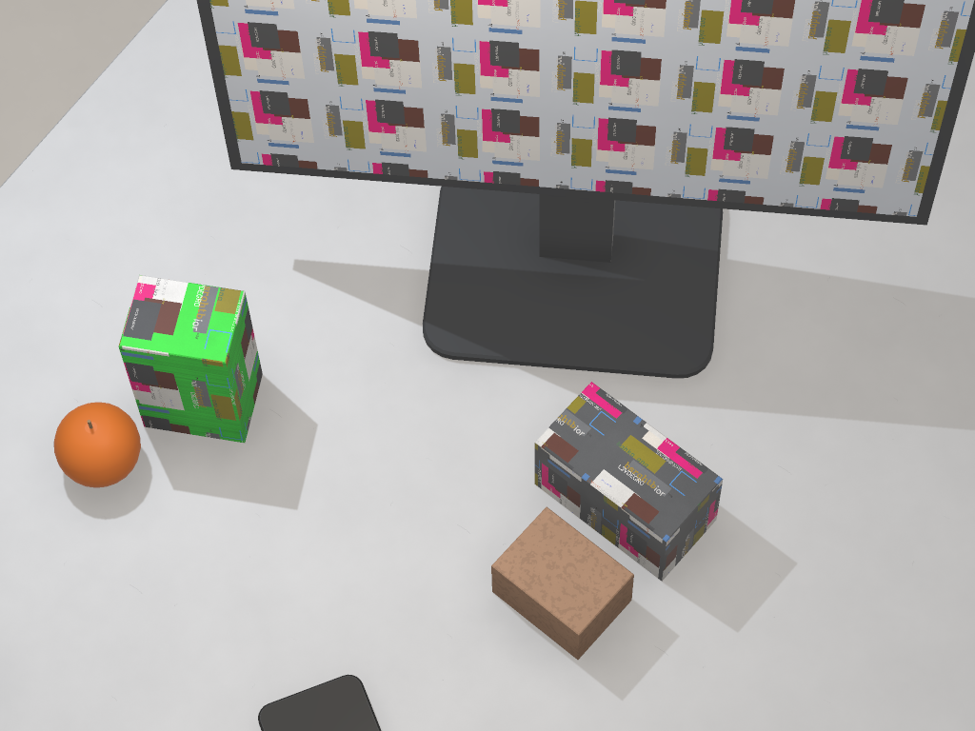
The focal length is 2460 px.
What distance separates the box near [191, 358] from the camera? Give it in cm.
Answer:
~171 centimeters
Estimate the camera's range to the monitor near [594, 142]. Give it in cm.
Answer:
~171 centimeters
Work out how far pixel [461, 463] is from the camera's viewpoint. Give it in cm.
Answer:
~181 centimeters
